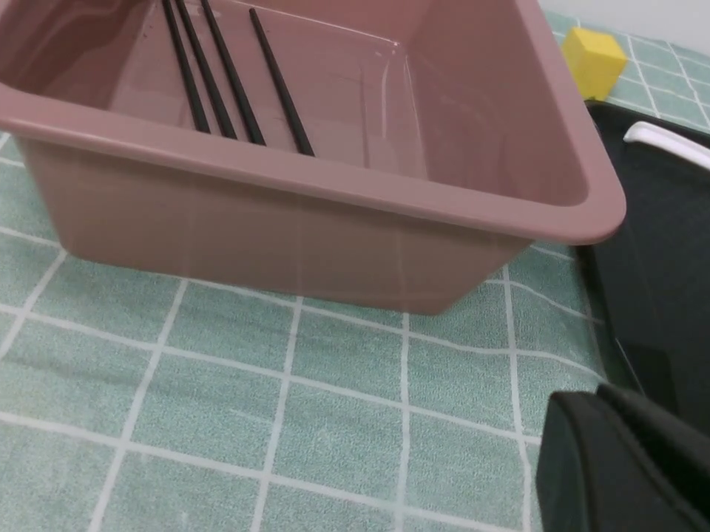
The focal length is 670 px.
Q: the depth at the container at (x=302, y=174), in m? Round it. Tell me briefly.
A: The z-distance from the camera to the container at (x=302, y=174) is 0.19 m.
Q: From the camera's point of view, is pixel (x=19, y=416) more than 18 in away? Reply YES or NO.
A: NO.
